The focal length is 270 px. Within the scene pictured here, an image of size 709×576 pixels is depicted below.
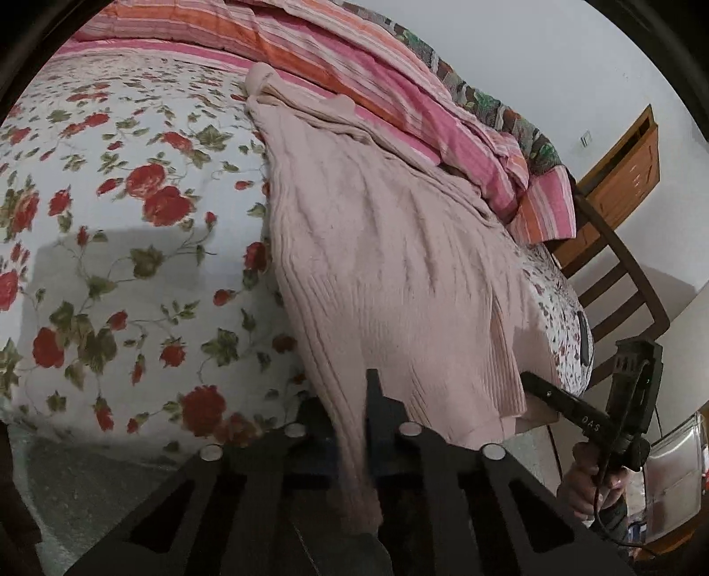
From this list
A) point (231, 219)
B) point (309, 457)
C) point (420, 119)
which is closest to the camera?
point (309, 457)

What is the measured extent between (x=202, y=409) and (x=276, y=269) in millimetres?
62

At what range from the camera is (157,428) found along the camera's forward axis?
7.2cm

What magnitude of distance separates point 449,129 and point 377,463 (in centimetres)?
65.7

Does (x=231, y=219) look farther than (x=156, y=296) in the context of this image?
Yes

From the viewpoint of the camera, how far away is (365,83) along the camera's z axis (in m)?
0.402

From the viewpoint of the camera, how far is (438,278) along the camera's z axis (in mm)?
175

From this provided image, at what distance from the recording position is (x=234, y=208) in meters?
0.114

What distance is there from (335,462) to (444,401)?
9.8 centimetres

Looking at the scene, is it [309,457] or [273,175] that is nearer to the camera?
[309,457]

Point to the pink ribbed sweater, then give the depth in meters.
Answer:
(381, 248), 0.153 meters

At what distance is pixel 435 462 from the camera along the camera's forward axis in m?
0.061

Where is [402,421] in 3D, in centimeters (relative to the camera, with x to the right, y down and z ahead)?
(1.7, 3.7, 8.2)

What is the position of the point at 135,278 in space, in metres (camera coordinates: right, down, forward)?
(-0.084, -0.012, 0.083)

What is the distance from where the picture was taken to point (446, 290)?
0.177 metres

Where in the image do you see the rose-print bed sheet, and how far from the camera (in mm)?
[133, 266], 83 mm

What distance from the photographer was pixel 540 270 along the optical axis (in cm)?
60.8

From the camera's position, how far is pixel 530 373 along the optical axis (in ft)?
0.761

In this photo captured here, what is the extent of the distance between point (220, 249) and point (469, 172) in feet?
2.224
